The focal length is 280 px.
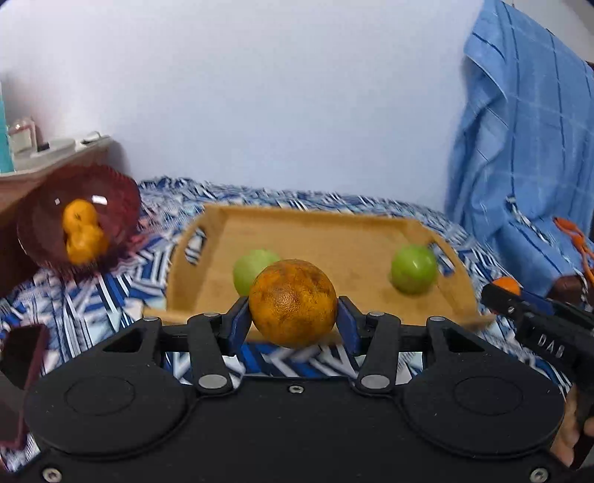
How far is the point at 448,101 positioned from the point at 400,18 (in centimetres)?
26.2

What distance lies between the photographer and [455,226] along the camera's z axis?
23.19 inches

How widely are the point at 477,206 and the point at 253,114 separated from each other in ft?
2.03

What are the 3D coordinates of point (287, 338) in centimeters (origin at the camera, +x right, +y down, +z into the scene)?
(-0.3, 5.0, 12.5)

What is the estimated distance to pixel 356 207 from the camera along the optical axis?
59.9 cm

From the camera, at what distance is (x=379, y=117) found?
63.4 cm

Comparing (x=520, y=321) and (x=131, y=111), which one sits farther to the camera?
(x=131, y=111)

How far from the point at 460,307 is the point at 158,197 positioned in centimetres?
59.7

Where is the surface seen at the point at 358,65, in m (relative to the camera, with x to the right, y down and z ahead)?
(0.152, -0.404, 0.567)

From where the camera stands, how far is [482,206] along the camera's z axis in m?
0.60

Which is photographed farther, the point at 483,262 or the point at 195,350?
the point at 483,262

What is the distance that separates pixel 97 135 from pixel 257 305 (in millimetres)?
738

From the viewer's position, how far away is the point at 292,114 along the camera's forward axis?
624mm

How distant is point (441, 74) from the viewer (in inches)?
22.50

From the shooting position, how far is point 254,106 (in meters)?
0.61

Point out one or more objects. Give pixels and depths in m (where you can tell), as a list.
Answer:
- wooden tray (334, 238): 0.421 m
- red bowl (48, 230)
- dark red case (22, 353)

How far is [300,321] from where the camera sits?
123 millimetres

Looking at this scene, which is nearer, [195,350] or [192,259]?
[195,350]
